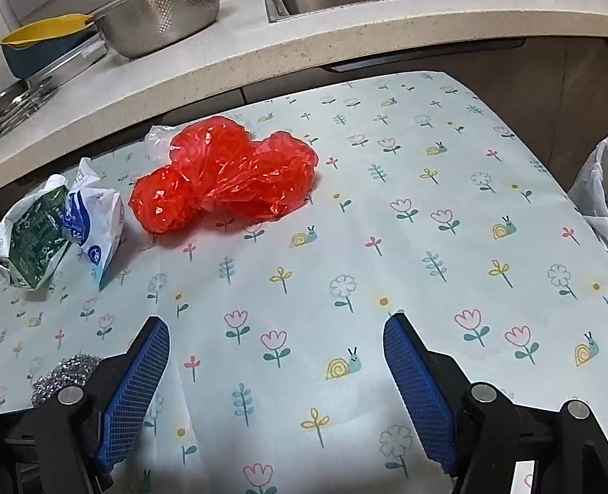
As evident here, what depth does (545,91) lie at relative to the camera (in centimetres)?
43.6

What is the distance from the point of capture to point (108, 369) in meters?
0.082

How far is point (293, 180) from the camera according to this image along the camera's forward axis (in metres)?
0.255

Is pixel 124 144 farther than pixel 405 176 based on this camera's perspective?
Yes

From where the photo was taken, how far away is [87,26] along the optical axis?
0.608 m

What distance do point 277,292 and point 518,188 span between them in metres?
0.188

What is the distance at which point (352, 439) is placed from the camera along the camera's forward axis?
0.154 m

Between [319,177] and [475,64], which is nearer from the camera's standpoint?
[319,177]

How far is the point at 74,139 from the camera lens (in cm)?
40.3

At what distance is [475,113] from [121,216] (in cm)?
32.8

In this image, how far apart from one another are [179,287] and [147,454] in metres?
0.119

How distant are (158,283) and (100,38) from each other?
794 mm

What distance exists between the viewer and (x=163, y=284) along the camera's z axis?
0.816 feet

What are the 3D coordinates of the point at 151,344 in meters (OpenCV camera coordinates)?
(-0.045, 0.030, 0.098)

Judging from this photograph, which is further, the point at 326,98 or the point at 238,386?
the point at 326,98

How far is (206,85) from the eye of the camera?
38.6 cm

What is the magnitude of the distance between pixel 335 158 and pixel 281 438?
0.726 ft

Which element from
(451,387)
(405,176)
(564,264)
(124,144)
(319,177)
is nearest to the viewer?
(451,387)

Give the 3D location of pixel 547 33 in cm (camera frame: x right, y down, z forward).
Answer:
(35.3, -29.1, 35.2)

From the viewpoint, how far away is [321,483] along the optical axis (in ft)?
0.466

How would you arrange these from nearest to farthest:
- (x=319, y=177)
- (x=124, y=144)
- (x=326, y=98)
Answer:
(x=319, y=177)
(x=326, y=98)
(x=124, y=144)

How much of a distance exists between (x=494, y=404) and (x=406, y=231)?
0.545ft

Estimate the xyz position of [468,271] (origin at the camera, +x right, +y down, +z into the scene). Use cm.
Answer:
(9.8, 1.5, 19.8)
